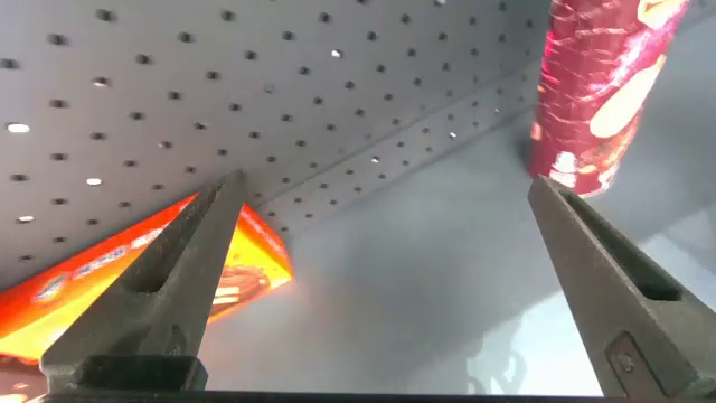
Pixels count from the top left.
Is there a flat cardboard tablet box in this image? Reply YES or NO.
NO
At which pixel can you see a chip can, and how far away, in cm?
[599, 90], 20.9 centimeters
